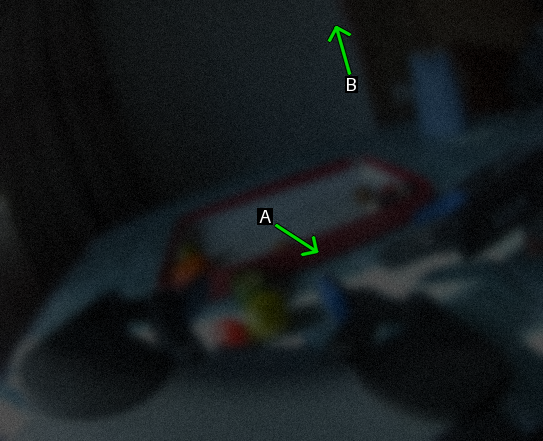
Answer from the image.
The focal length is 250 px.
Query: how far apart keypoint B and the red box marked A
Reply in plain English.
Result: It's about 1218 millimeters.
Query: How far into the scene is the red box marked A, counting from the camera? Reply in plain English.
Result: 231 millimeters or so.
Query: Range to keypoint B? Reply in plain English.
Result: Close to 942 millimeters.
